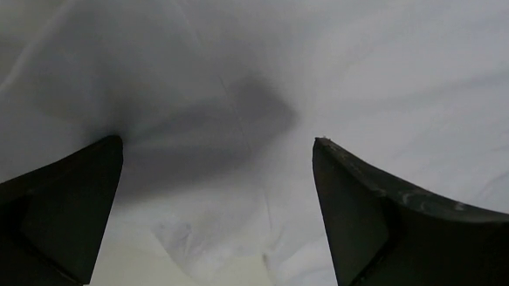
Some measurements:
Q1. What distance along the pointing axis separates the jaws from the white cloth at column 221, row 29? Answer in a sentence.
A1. For the fingertips to be even with the white cloth at column 221, row 29, the arm must advance 2.1 centimetres.

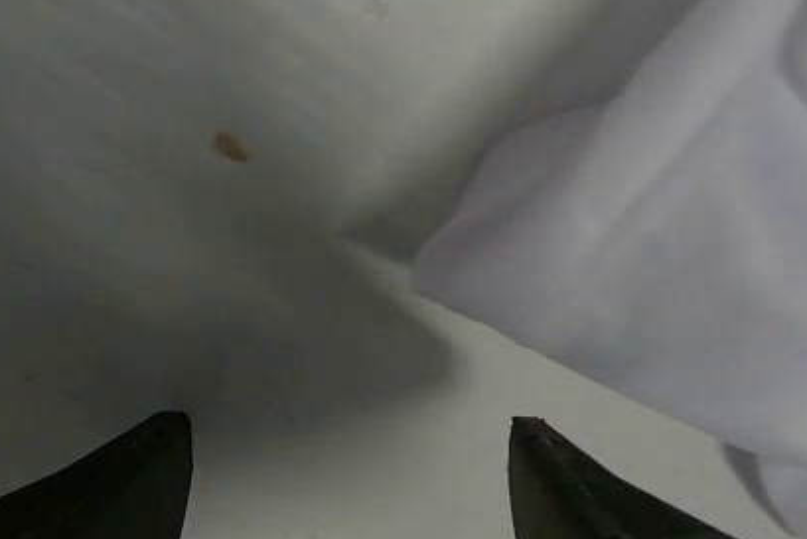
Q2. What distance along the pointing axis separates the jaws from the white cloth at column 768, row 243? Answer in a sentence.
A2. For the fingertips to be even with the white cloth at column 768, row 243, the arm must advance 4.5 centimetres.

